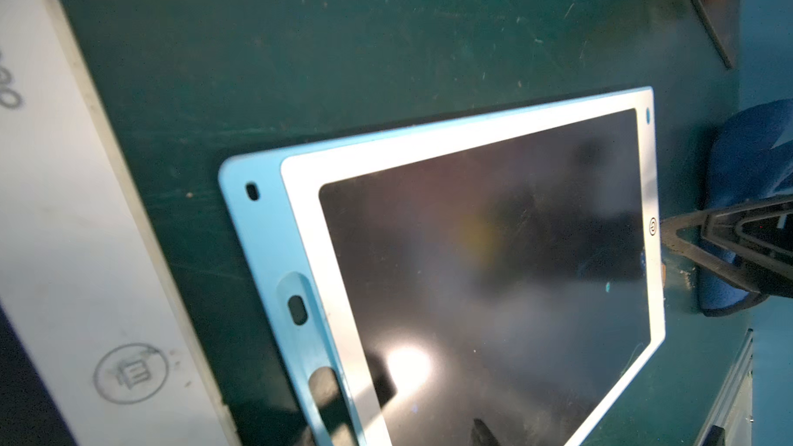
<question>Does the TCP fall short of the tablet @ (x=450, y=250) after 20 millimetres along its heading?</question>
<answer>yes</answer>
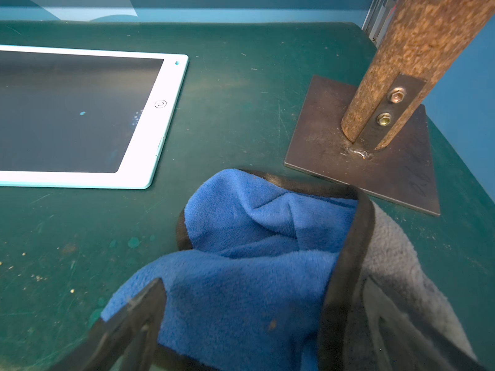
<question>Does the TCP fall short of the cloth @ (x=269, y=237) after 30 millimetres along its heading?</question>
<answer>yes</answer>
